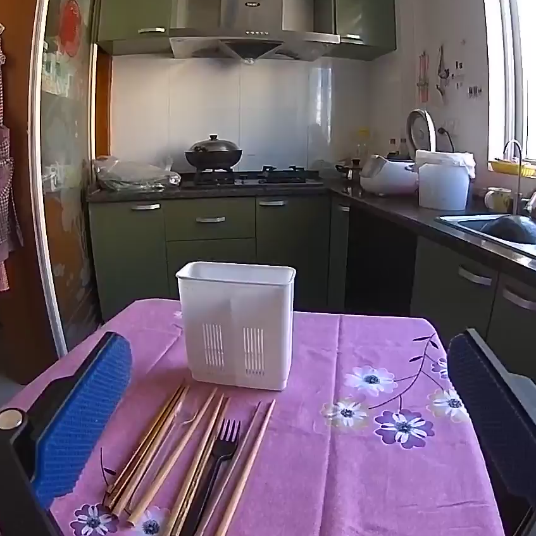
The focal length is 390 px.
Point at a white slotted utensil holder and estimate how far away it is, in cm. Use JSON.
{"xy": [238, 331], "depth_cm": 46.8}
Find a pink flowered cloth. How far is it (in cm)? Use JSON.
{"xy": [350, 495], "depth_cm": 30.9}
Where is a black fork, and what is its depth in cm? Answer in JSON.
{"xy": [216, 457], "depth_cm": 35.7}
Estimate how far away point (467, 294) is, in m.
0.944
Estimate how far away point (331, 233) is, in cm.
207.8
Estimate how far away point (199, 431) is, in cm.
40.1
